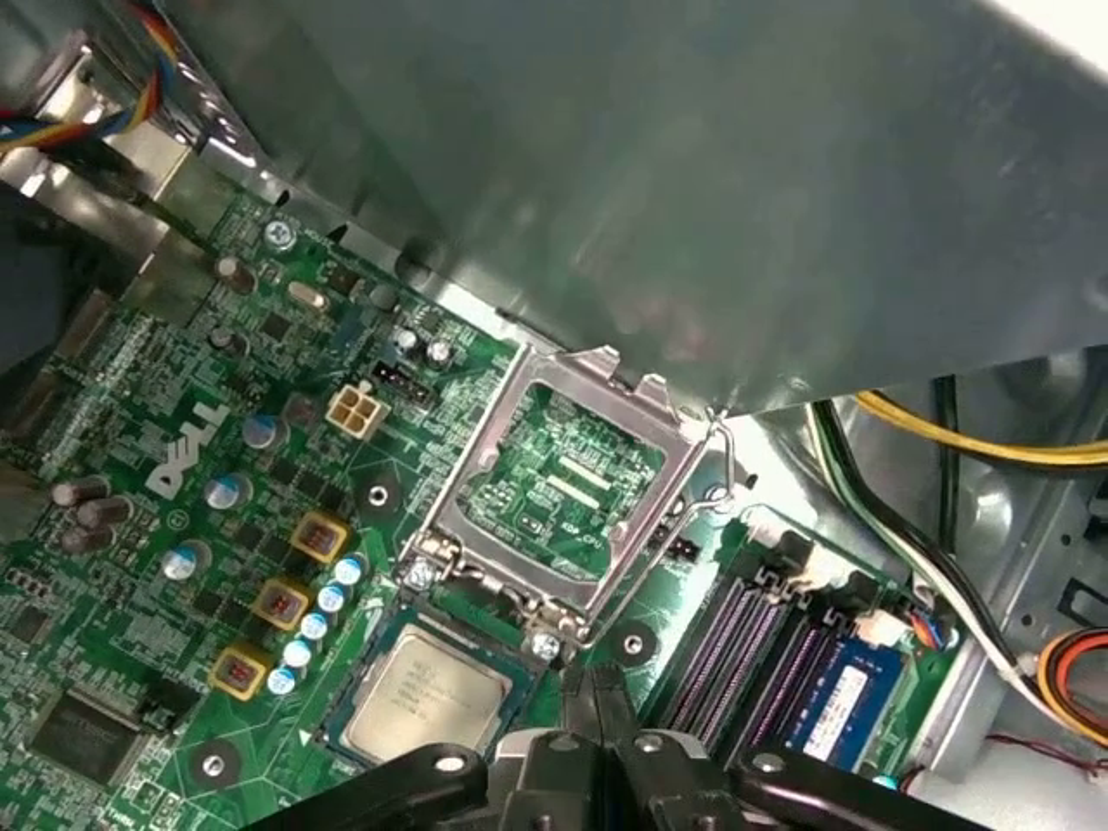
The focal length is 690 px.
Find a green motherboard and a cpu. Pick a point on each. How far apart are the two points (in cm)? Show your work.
Green motherboard: at (210, 435), depth ≈ 17.0 cm
Cpu: at (425, 695), depth ≈ 16.5 cm
Difference in the image plane ≈ 8.3 cm
Depth difference = 17.0 - 16.5 = 0.5 cm
Straight-line distance = sqrt(difference in the image plane^2 + depth difference^2) = sqrt(8.3^2 + 0.5^2) = 8.3 cm
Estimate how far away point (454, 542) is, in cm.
17.0
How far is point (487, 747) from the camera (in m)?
0.166
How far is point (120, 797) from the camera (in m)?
0.162
